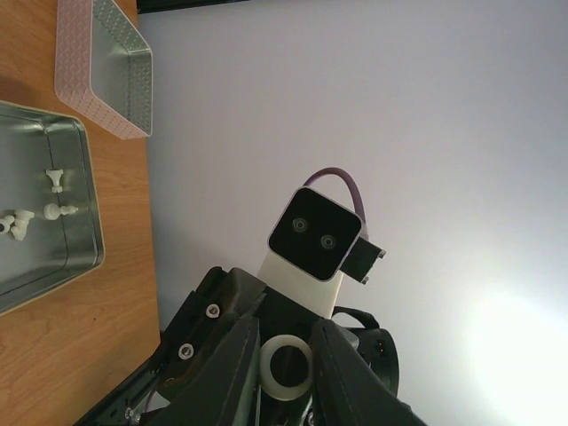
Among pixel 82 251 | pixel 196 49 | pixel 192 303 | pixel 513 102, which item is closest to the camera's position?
pixel 192 303

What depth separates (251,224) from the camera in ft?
2.450

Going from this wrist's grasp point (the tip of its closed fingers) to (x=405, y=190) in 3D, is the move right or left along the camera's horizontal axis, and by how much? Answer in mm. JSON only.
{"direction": "right", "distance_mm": 254}

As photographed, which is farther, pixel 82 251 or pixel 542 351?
pixel 542 351

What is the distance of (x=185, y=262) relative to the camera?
29.61 inches

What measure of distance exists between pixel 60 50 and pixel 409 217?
2.136ft

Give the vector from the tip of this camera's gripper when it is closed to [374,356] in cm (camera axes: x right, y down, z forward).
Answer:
(6.6, 6.7, 15.1)

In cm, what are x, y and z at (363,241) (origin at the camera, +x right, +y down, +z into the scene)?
(4.6, 1.6, 19.5)

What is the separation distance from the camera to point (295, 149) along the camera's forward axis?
2.429 ft

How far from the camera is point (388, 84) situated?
2.349 ft

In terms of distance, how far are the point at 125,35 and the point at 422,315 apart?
768 millimetres

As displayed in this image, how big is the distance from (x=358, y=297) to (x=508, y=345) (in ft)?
1.025

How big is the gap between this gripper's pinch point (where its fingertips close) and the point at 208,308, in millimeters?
86

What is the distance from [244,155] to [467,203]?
1.539ft

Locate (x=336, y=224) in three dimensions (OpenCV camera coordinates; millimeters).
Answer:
(31, 6, 192)

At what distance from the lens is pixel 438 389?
722 millimetres

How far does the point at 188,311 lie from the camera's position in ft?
0.614

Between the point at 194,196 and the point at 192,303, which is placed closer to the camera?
the point at 192,303

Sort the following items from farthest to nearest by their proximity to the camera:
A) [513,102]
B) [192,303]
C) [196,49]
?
[196,49]
[513,102]
[192,303]

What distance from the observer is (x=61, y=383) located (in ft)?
1.375

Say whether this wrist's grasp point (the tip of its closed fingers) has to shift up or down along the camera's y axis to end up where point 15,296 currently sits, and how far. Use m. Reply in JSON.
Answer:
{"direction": "down", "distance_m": 0.051}

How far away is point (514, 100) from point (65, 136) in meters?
0.778

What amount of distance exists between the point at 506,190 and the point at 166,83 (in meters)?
0.743

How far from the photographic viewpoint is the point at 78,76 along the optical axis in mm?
440

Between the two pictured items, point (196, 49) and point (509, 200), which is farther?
point (196, 49)

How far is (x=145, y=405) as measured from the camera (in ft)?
1.915

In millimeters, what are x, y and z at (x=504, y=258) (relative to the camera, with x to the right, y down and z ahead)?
(448, 90, 689)
